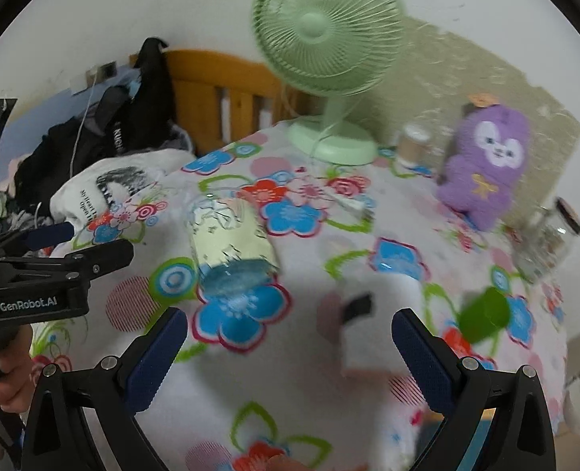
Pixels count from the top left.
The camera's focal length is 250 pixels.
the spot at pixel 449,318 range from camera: 22 cm.
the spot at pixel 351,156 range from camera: 39 cm.
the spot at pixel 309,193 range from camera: 33 cm.
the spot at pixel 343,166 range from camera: 39 cm.
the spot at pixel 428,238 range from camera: 30 cm.
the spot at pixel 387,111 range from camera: 43 cm.
